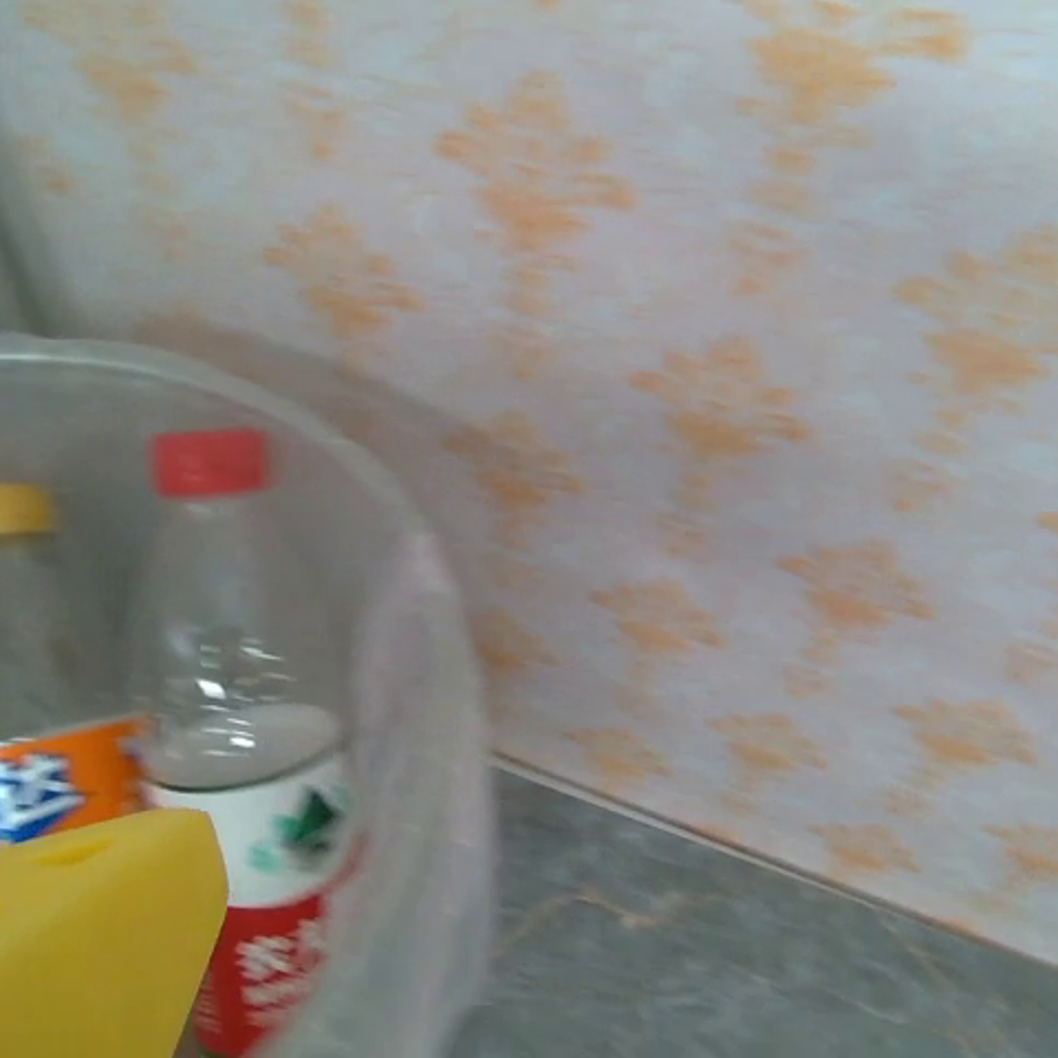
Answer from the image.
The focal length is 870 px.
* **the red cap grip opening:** 2.0cm.
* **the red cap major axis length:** 3.3cm.
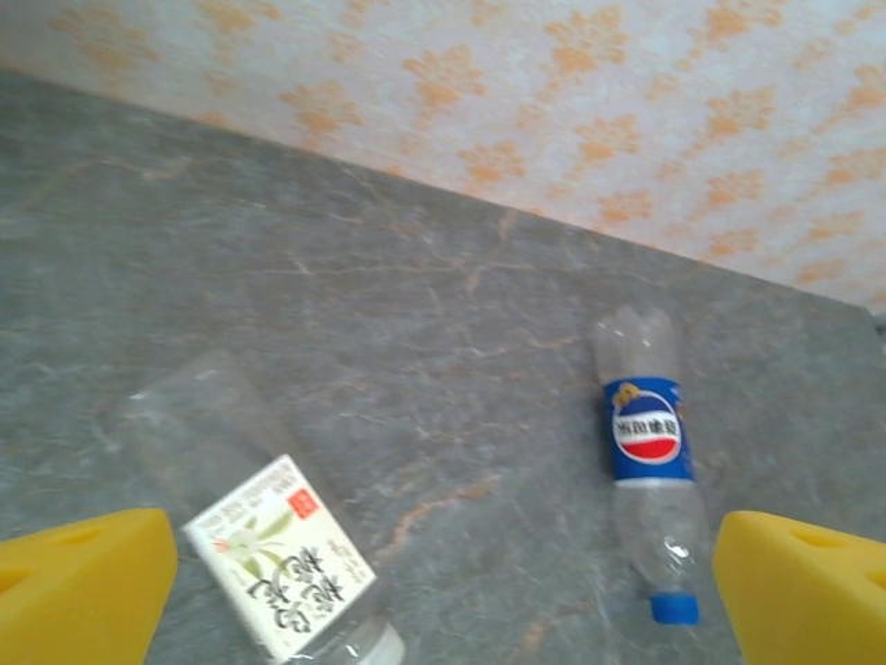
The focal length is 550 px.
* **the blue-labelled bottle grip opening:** 5.6cm.
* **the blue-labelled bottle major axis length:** 23.7cm.
